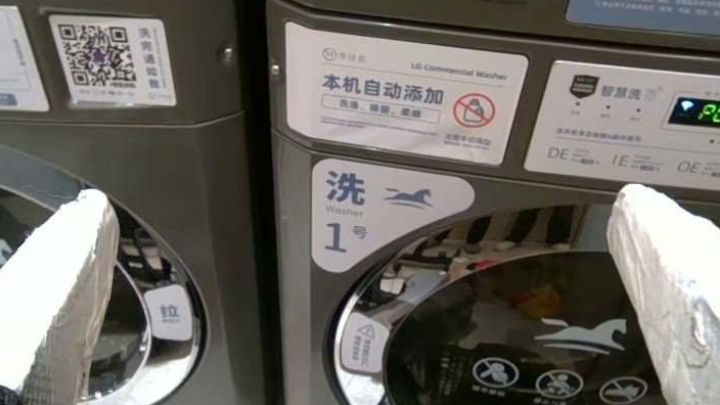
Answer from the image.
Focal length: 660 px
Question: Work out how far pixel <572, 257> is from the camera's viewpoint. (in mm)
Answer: About 666 mm.

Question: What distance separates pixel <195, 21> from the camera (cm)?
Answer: About 56.4 cm.

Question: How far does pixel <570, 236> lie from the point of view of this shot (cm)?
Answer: About 64.0 cm.

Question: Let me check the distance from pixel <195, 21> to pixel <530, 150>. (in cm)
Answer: About 30.2 cm.

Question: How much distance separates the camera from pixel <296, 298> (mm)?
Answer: About 769 mm.

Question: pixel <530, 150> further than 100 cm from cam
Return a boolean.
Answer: False

